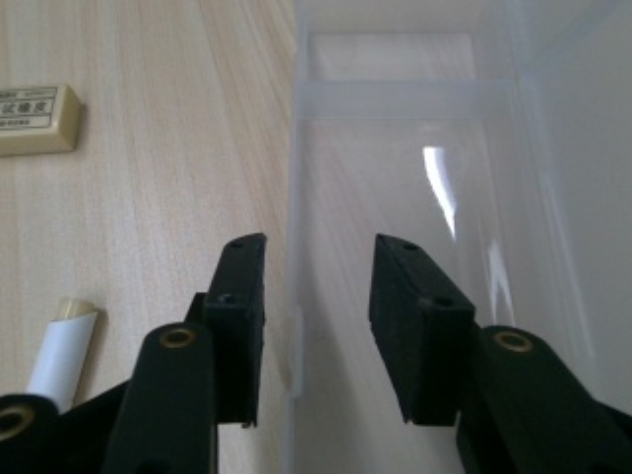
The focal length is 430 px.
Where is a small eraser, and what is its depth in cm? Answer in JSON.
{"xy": [28, 117], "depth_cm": 15.1}
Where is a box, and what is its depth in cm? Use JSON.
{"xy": [492, 137], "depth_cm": 15.2}
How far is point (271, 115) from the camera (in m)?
0.16
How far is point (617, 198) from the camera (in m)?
0.14
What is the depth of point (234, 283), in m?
0.08
